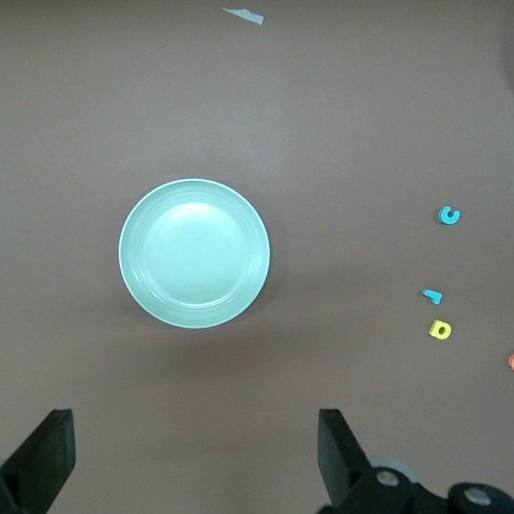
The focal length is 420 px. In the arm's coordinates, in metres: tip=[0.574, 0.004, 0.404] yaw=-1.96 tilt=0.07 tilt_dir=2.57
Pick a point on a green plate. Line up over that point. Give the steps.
Green plate: at (193, 246)
Where the gripper would land: (220, 259)
Offset right in the picture ~ -0.035 m
Offset up in the picture ~ 0.018 m
Picture right, in the arm's axes = (cos(yaw), sin(yaw)) = (cos(-1.96), sin(-1.96)) = (-0.379, -0.925)
Picture up, in the arm's axes = (-sin(yaw), cos(yaw)) = (0.925, -0.379)
Move = offset right * picture right + offset up * picture up = -0.035 * (-0.379, -0.925) + 0.018 * (0.925, -0.379) = (0.030, 0.026) m
Goal = tip + move = (0.574, 0.004) + (0.030, 0.026) = (0.604, 0.030) m
Length of the move = sqrt(0.030**2 + 0.026**2) = 0.040 m
Lined up to begin with (within 0.02 m)? 0.040 >= 0.02, so no
